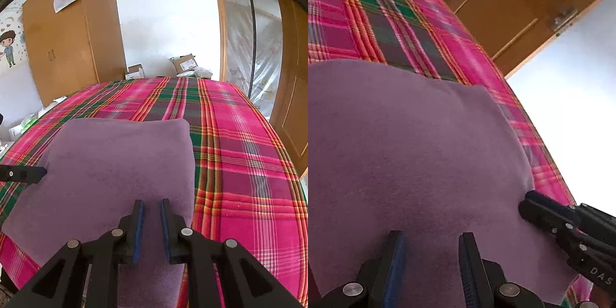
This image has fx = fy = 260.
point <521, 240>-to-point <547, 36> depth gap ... 115 centimeters.
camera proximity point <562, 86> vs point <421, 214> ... Point <421, 214>.
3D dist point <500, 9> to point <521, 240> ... 164 centimeters.
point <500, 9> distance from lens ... 148 centimeters.
